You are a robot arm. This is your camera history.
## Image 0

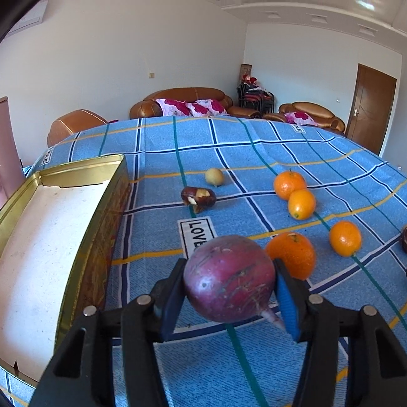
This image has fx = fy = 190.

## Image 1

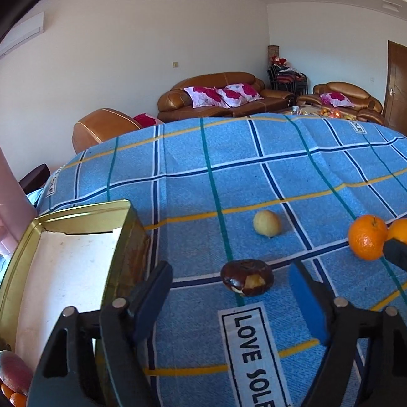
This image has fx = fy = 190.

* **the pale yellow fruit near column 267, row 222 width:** 28 mm
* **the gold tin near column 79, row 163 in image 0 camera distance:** 221 mm
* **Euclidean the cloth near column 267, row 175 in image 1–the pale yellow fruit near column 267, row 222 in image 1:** 99 mm
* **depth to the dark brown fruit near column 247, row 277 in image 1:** 130 mm
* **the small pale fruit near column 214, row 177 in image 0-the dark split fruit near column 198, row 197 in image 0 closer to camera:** the dark split fruit
